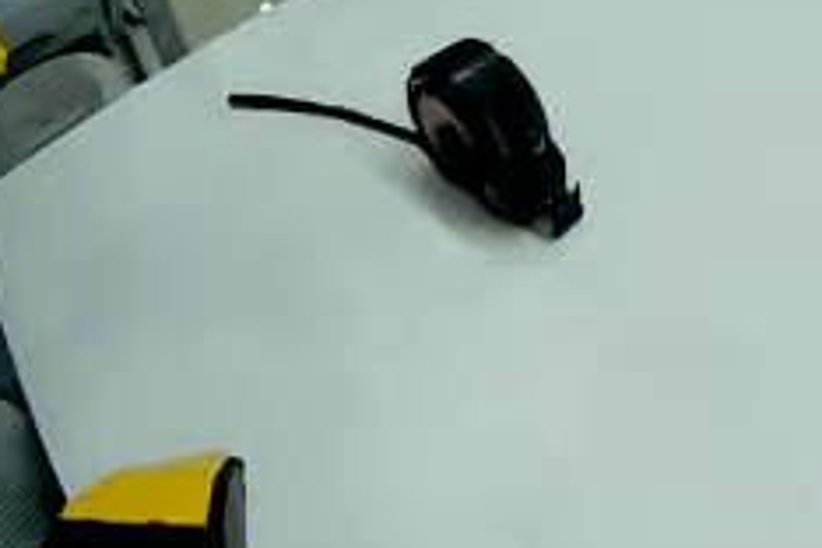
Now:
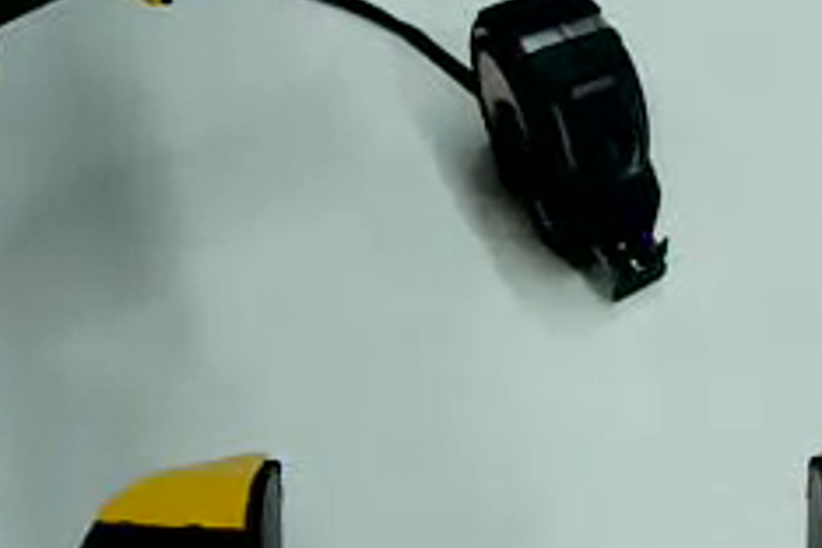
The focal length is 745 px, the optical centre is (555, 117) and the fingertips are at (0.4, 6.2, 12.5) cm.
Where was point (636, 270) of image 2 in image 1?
[563, 213]
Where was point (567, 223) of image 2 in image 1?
[510, 193]
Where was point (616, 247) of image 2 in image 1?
[546, 203]
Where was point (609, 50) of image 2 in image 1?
[507, 69]
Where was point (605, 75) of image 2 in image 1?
[511, 84]
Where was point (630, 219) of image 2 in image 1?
[549, 180]
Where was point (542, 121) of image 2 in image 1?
[479, 126]
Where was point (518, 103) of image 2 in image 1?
[458, 120]
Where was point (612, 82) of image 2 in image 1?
[516, 88]
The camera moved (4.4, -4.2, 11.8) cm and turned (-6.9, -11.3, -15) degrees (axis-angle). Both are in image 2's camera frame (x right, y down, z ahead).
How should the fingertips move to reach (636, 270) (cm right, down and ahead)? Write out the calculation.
Same point in image 1: (563, 213)
Lens distortion: small
Corrected for the turn = (563, 213) rotated by (6.9, 11.3, 15) degrees = (696, 143)
Shift in y = 143 - 270 = -127 px
Pixels from centre = 143 - 117 = 26 px
Depth = (focal length * move down - pixels from centre * move ahead) / shift = (745 * (-4.2) - 26 * 11.8) / (-127) = (-3129 - 306.8) / (-127) = -3435.8 / (-127) = 27.1 cm
Right of the camera = (x - centre x) * depth / focal length = (636 - 555) * 27.1 / 745 = 2.9 cm
Down from the camera = (y - centre y) * depth / focal length = (270 - 117) * 27.1 / 745 = 5.6 cm
Offset = (right, down, depth) - fingertips = (2.9, 5.6, 27.1) - (0.4, 6.2, 12.5) = (2.5, -0.6, 14.6) cm
Between the fingers? no
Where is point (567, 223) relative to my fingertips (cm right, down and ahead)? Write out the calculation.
Same point in image 1: (510, 193)
Lens distortion: small
Corrected for the turn = (510, 193) rotated by (6.9, 11.3, 15) degrees = (649, 109)
Shift in y = 109 - 223 = -114 px
Pixels from centre = 109 - 117 = -8 px
Depth = (focal length * move down - pixels from centre * move ahead) / shift = (745 * (-4.2) - (-8) * 11.8) / (-114) = (-3129 - (-94.4)) / (-114) = -3034.6 / (-114) = 26.6 cm
Right of the camera = (x - centre x) * depth / focal length = (567 - 555) * 26.6 / 745 = 0.4 cm
Down from the camera = (y - centre y) * depth / focal length = (223 - 117) * 26.6 / 745 = 3.8 cm
Offset = (right, down, depth) - fingertips = (0.4, 3.8, 26.6) - (0.4, 6.2, 12.5) = (0.0, -2.4, 14.1) cm
Between the fingers? no
